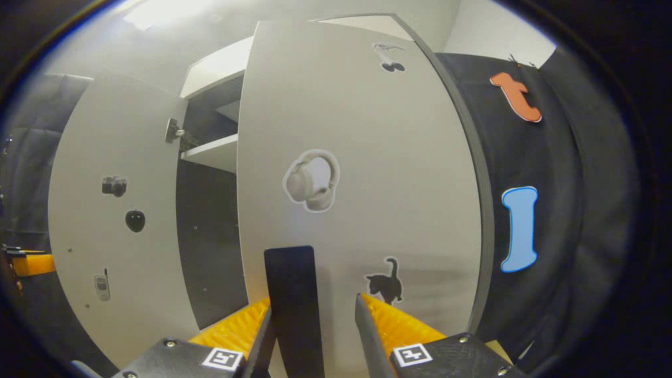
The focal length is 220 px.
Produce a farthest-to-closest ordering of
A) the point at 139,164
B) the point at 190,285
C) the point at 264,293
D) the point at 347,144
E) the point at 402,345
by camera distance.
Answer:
the point at 190,285 > the point at 139,164 > the point at 347,144 > the point at 264,293 > the point at 402,345

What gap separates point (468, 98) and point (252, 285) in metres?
0.88

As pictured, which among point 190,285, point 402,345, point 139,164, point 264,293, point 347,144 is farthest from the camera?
point 190,285

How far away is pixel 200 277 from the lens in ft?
1.19

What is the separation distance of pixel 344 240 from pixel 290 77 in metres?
0.20

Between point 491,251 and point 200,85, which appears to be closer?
point 491,251

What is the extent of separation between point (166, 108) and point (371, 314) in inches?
20.66

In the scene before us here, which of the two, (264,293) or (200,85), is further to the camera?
(200,85)

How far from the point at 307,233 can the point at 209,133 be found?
1.496 ft

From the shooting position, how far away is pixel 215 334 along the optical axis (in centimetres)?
7.5

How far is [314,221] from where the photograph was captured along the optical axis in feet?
0.58

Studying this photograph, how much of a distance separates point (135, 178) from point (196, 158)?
0.16 m

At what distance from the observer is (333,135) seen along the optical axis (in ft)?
0.64

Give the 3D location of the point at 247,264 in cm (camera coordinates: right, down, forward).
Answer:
(-7.3, 7.0, 15.5)

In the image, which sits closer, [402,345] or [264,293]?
[402,345]

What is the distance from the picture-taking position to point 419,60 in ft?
0.80

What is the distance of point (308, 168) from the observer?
183mm

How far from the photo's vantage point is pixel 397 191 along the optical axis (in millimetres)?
196

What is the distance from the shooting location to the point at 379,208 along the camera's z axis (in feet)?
0.62

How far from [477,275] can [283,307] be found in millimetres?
227

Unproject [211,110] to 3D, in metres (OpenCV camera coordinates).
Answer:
(-0.321, -0.249, 0.464)

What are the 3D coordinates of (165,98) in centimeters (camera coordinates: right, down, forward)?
(-35.9, -24.3, 31.3)

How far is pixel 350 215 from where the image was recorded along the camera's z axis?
18.3 cm
